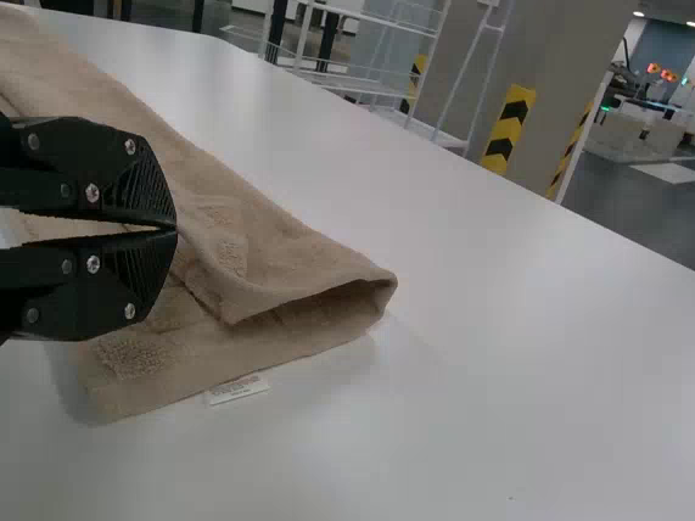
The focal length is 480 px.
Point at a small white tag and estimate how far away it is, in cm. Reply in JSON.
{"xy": [251, 384], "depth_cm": 21.7}
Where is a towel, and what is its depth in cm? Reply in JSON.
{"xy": [262, 292], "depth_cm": 23.8}
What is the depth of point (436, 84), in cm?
257.6
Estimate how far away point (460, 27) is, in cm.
242.6
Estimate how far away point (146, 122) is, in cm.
43.1
